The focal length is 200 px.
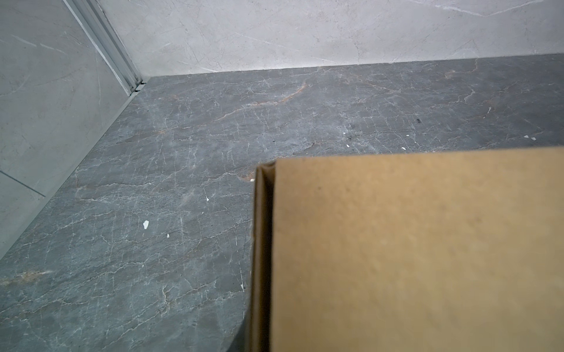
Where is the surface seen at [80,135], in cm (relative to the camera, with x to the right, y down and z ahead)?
(-36.4, -5.4, 35.7)

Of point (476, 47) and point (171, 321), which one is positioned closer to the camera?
point (171, 321)

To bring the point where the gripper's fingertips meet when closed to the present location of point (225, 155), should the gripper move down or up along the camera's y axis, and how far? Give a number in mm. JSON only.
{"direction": "up", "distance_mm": 67}

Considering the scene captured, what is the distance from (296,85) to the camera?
377 mm

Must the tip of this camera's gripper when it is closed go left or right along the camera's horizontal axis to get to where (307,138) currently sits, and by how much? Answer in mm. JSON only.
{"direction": "right", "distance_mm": 38}

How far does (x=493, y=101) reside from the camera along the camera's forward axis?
30.9cm

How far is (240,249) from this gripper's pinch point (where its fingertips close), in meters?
0.117

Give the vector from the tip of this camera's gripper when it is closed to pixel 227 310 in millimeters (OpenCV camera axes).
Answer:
(-47, 65, 76)

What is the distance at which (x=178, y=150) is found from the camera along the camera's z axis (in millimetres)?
294

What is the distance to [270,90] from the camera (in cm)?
37.2

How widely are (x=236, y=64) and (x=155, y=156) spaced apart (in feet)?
0.860

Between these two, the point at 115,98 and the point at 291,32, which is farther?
the point at 115,98

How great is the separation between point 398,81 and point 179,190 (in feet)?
1.311

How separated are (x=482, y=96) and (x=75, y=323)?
0.575 meters

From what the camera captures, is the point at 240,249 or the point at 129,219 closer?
the point at 240,249

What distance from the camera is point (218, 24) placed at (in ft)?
1.266

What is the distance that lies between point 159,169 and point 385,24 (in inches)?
18.69

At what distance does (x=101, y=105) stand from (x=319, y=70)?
1.467ft

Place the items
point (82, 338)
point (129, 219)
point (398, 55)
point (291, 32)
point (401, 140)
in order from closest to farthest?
point (82, 338) → point (129, 219) → point (401, 140) → point (291, 32) → point (398, 55)

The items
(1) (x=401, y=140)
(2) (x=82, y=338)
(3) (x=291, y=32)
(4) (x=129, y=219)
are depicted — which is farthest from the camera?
(3) (x=291, y=32)

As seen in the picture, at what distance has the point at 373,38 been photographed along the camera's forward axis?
1.323 feet

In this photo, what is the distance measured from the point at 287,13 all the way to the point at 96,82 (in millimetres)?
400

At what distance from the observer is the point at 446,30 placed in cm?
39.4

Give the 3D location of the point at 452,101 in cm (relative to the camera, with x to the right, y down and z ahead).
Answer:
(27.3, -10.1, 31.6)

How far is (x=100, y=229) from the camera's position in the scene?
0.740 feet

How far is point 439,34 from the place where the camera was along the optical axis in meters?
0.399

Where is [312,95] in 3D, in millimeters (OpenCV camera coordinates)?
(54, -121, 351)
